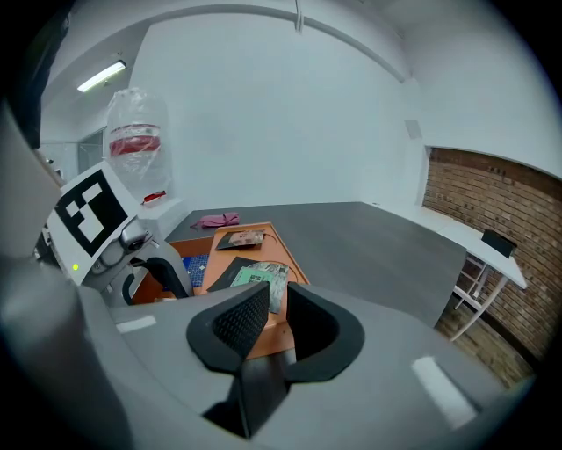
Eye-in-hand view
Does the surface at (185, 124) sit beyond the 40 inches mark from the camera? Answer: Nope.
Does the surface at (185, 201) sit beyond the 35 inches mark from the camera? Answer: Nope.
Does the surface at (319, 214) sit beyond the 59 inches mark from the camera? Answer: Nope.
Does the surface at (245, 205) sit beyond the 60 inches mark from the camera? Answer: Nope.
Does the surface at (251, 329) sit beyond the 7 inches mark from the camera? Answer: Nope.
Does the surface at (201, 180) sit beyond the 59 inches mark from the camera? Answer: Nope.
